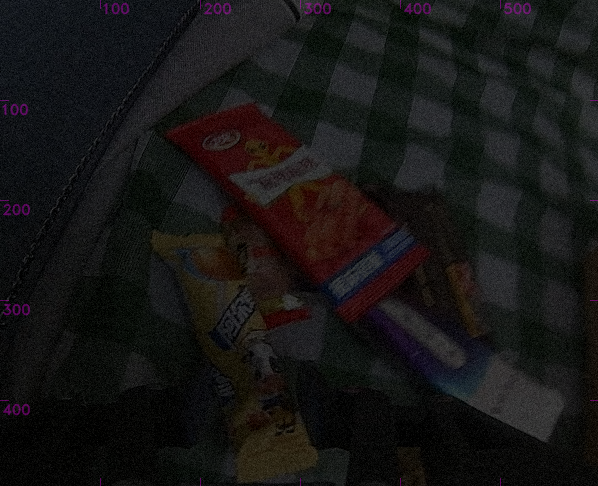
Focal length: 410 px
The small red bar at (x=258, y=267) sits 0.19 m from the camera.
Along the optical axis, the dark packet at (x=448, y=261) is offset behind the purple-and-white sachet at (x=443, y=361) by 0.04 m.
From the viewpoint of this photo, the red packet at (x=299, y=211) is 0.20 m away.
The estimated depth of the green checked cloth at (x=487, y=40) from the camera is 0.34 m.
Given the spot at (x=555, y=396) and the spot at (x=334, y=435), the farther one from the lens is the spot at (x=555, y=396).
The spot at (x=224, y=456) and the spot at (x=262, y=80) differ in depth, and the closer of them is the spot at (x=224, y=456).
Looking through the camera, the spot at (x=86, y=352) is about 0.14 m away.
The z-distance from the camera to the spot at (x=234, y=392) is 0.15 m.
